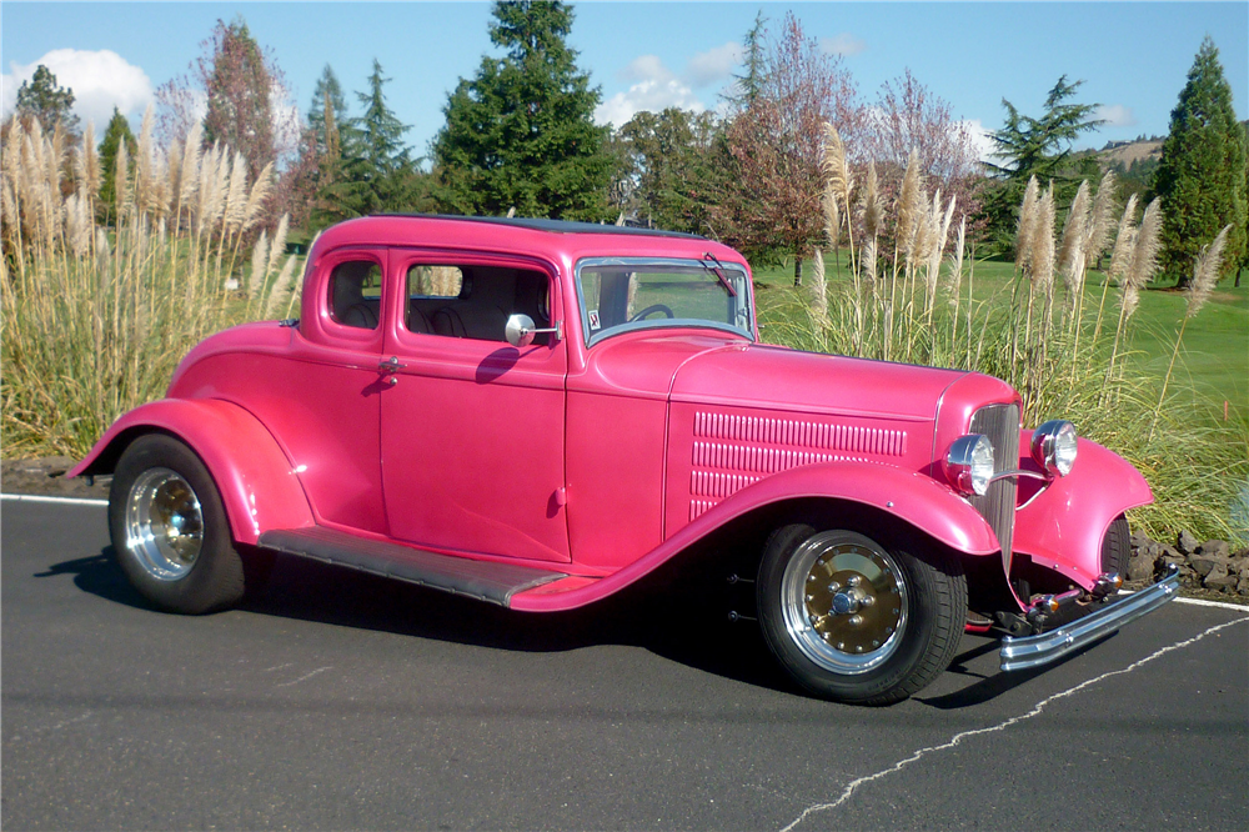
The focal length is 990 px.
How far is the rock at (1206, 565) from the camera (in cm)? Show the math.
Endpoints: (1190, 565), (1227, 562)
Real size ≈ 20.3 cm
Apparent size = √((1227 − 1190)² + (565 − 562)²) = 37 px
Depth = focal length × real size ÷ apparent size = 990 × 20.3 ÷ 37 = 543.2 cm
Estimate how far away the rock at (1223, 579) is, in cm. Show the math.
Endpoints: (1203, 578), (1239, 578)
Real size ≈ 19.6 cm
Apparent size = 1239 − 1203 = 36 px
Depth = focal length × real size ÷ apparent size = 990 × 19.6 ÷ 36 = 539.0 cm
